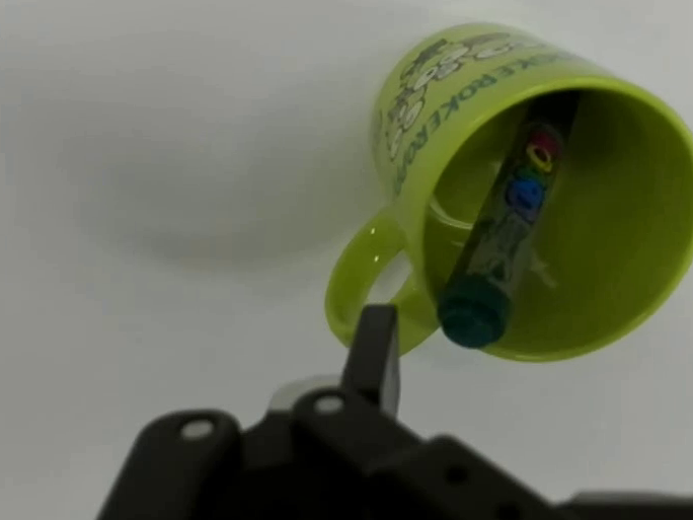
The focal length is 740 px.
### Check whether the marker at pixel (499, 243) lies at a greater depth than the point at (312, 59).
no

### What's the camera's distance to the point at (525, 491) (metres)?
0.088 m

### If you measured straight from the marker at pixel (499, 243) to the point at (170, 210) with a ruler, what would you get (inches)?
5.3 in

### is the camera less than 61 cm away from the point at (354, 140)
yes

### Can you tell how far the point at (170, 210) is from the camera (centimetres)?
28.5 cm

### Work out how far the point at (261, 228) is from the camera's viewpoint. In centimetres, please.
29.2 cm

